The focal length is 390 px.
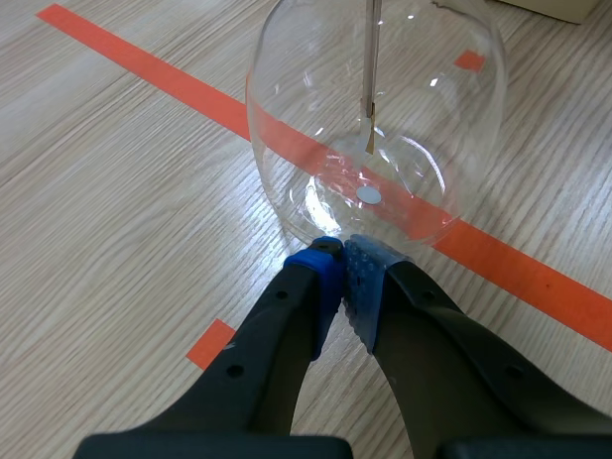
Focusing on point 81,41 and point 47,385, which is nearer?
point 47,385

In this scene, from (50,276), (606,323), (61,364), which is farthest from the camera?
(50,276)

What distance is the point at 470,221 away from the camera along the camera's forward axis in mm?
175

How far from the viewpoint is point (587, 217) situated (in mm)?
168

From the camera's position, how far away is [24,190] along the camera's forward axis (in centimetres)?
22.1

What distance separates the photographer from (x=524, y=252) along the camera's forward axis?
164 millimetres

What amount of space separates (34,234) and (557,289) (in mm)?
249

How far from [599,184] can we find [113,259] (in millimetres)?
231

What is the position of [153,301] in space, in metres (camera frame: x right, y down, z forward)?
(-0.068, 0.032, 0.175)

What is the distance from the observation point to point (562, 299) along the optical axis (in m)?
0.151

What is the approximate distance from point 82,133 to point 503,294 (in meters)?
0.246

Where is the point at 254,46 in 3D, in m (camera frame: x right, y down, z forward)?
(-0.034, -0.123, 0.263)

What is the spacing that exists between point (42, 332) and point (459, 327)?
180mm

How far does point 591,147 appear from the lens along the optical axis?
0.187m

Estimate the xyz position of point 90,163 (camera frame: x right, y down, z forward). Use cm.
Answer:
(-12.3, -3.8, 22.5)

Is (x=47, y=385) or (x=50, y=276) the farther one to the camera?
(x=50, y=276)

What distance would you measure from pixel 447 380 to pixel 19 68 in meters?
0.347

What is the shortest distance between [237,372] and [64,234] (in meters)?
0.174

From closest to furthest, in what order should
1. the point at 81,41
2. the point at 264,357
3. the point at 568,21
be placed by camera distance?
the point at 264,357
the point at 568,21
the point at 81,41

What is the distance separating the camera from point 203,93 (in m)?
0.243

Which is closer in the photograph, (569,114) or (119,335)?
(119,335)

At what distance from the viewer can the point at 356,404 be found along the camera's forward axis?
0.142m

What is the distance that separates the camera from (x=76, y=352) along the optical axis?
0.167 meters
